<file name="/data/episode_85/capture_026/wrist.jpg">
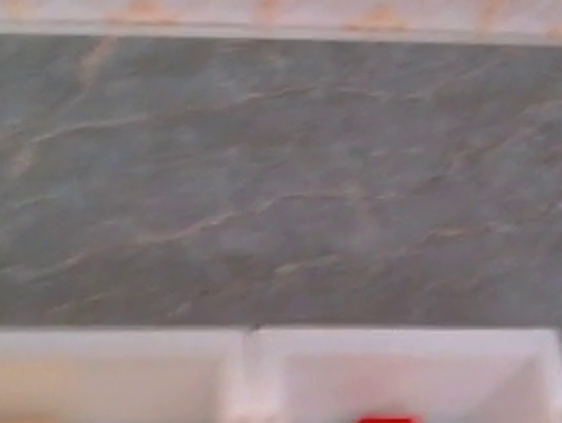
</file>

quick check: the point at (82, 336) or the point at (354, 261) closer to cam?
It's the point at (82, 336).

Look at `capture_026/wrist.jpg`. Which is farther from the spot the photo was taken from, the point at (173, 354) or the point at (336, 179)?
the point at (336, 179)

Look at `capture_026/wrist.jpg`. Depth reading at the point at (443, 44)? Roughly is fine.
The depth is 485 mm.

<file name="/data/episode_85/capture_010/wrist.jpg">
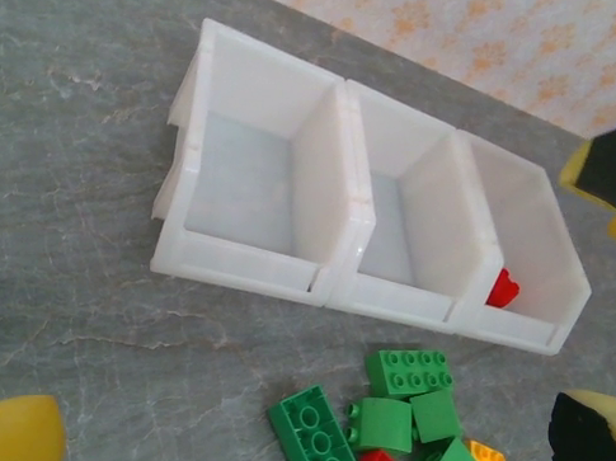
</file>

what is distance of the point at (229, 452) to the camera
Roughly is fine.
Roughly 288 mm.

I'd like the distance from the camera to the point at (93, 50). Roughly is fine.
Estimated at 392 mm.

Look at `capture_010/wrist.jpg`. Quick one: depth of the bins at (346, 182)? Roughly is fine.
Around 342 mm.

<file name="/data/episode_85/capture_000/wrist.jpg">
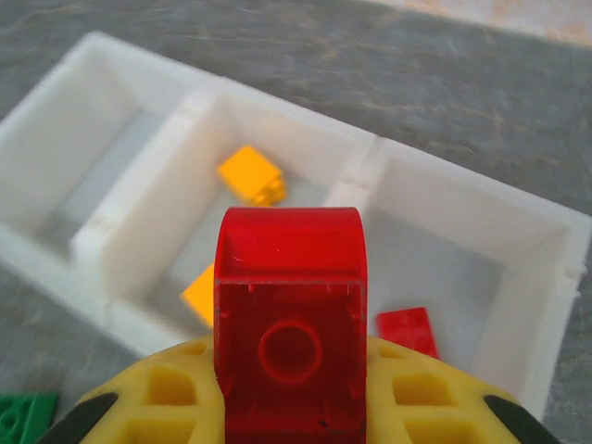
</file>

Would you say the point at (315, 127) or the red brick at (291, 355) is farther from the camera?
Looks like the point at (315, 127).

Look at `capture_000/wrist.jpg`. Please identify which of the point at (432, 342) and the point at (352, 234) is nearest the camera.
It's the point at (352, 234).

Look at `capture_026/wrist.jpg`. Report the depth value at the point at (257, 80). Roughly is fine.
Depth: 447 mm.

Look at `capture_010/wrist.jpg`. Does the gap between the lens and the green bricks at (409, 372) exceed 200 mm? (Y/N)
Y

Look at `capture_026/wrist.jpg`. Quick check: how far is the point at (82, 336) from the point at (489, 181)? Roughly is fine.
Close to 254 mm.

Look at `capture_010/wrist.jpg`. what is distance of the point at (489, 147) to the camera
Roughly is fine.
Close to 471 mm.

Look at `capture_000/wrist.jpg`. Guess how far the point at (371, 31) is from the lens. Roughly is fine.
Maybe 359 mm.

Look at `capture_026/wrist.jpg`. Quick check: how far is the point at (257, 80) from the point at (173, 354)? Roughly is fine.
I'd say 218 mm.

